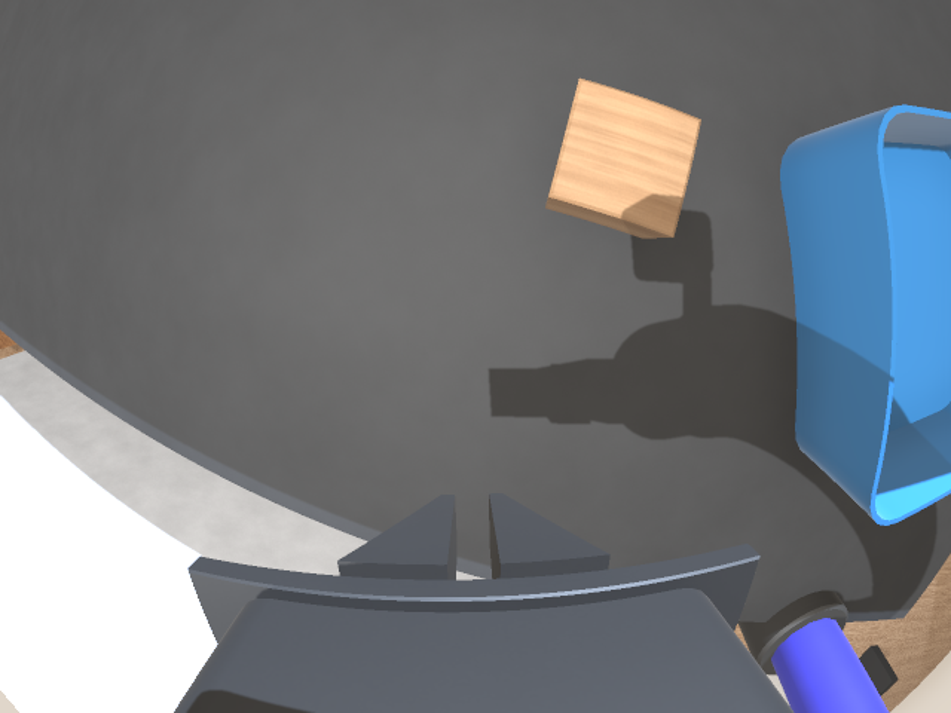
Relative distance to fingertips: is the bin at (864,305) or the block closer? block
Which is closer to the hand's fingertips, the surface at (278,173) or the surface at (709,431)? surface at (709,431)
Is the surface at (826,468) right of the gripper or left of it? right
